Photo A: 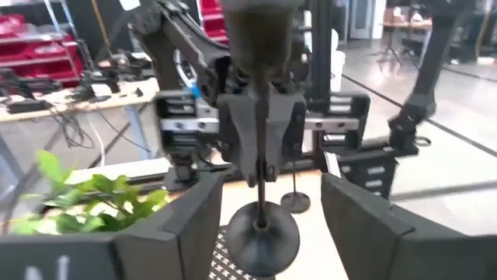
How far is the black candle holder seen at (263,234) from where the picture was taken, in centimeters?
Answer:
It's about 23.5 centimeters away.
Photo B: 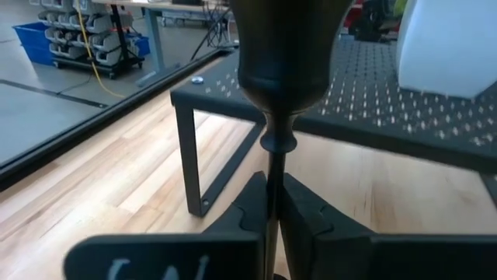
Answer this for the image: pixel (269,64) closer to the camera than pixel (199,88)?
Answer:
yes
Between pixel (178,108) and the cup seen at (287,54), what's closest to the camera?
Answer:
Closer: the cup seen at (287,54)
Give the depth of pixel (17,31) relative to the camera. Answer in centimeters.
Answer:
Roughly 285.8 centimeters from the viewpoint.
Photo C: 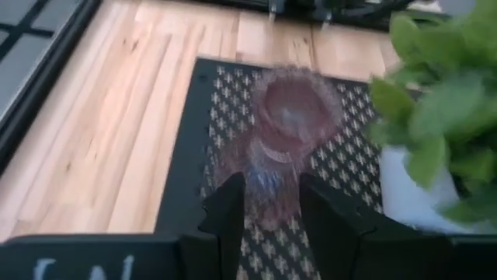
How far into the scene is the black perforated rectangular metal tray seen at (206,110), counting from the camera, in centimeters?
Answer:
The camera is 20.2 centimeters from the black perforated rectangular metal tray seen at (206,110).
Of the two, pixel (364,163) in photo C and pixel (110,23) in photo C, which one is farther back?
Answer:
The farther one is pixel (110,23) in photo C.
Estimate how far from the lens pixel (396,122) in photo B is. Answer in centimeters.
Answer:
Pixel (396,122) in photo B sits about 14.8 centimeters away.
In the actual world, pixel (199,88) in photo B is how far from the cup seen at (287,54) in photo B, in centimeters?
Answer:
Around 12.2 centimeters.
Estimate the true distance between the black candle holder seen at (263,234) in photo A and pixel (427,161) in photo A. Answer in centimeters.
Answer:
Approximately 240.6 centimeters.
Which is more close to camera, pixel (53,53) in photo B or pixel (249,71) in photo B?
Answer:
Closer: pixel (249,71) in photo B
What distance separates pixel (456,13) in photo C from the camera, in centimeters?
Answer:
It's about 55.7 centimeters away.
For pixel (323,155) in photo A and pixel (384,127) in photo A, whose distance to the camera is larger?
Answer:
I'd go with pixel (384,127) in photo A.
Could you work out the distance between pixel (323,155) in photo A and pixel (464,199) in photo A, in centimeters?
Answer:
Around 167.5 centimeters.
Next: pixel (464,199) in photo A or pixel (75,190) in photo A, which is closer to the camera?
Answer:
It's pixel (75,190) in photo A.
